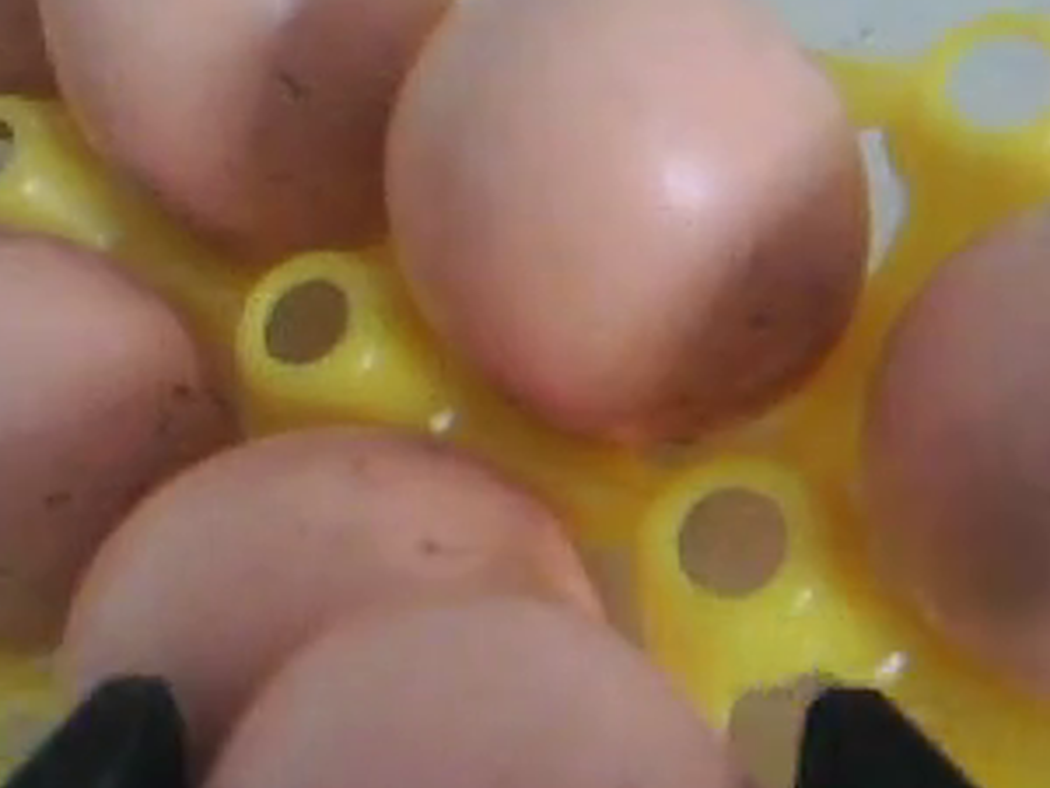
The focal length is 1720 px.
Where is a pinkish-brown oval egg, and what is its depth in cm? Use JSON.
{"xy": [624, 159], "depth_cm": 14.2}
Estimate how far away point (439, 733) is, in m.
0.100
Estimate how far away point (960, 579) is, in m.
0.133
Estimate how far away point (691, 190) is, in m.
0.143
